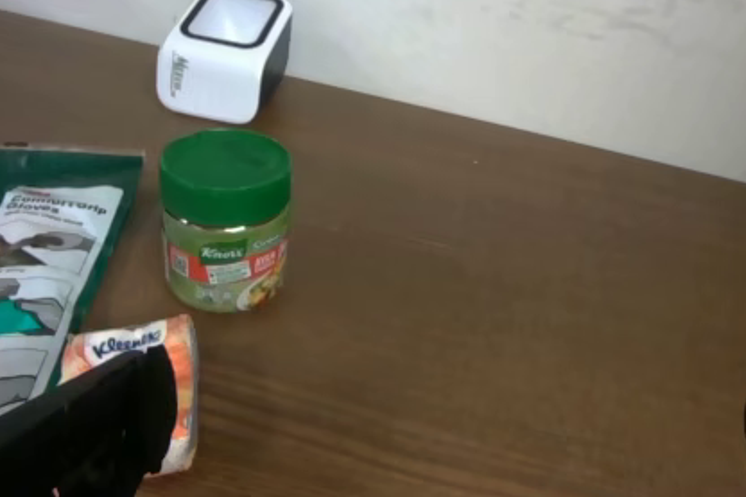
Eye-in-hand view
### If I draw an arrow from the gripper to the teal packet at (x=4, y=216), does it point left or right?
[a] right
[b] left
[b] left

### If I want to set a napkin beside the jar on the side facing the teal packet at (x=4, y=216), which side of the jar is that in the image, right or left?
[a] right
[b] left
[b] left

### To centre the jar in a zoomed-in view, which direction should the image itself be dragged, left or right?
[a] left
[b] right
[b] right

